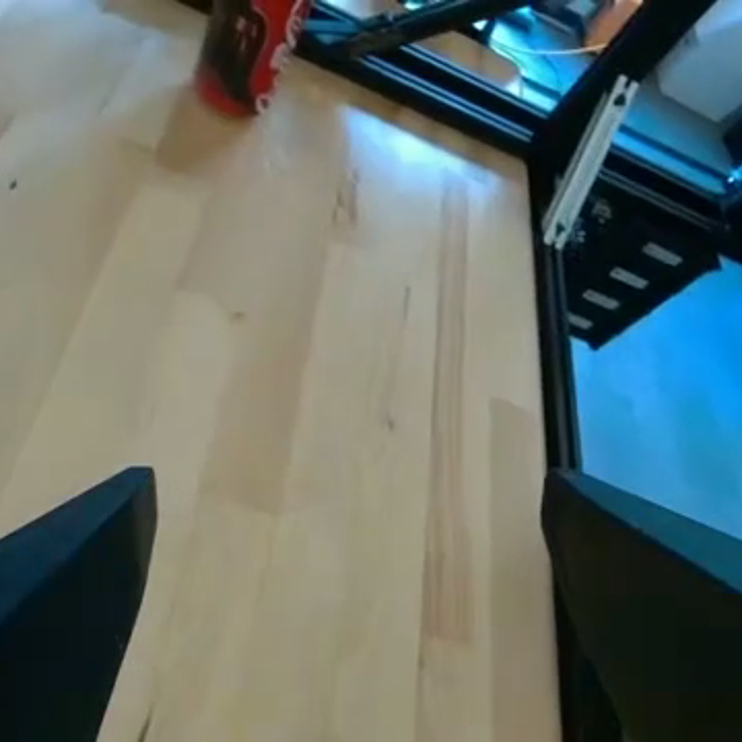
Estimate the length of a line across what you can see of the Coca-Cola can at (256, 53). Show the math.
Physical size ≈ 6.2 cm
Opposite edges: (205, 40), (285, 61)
Apparent size = sqrt((285 - 205)^2 + (61 - 40)^2) = 83 px
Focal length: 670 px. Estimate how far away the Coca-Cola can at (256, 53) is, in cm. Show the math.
Distance from the camera = focal length * physical size / apparent size = 670 * 6.2 / 83 = 50.0 cm
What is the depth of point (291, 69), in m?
0.59
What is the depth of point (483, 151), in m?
0.64
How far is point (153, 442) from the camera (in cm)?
37.0
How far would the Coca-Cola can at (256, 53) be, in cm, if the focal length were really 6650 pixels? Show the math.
Distance from the camera = focal length * physical size / apparent size = 6650 * 6.2 / 83 = 496.7 cm
